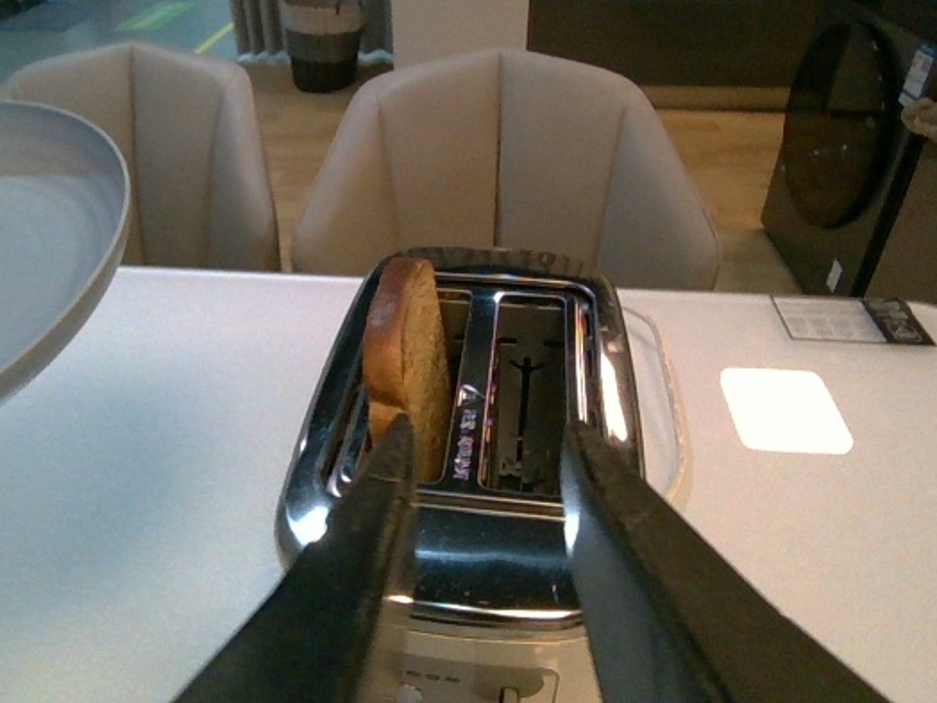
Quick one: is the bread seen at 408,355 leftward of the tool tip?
Yes

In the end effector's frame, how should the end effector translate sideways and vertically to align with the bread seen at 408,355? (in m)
Move 0.018 m left and 0.121 m down.

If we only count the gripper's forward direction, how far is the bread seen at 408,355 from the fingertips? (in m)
It's 0.188 m.

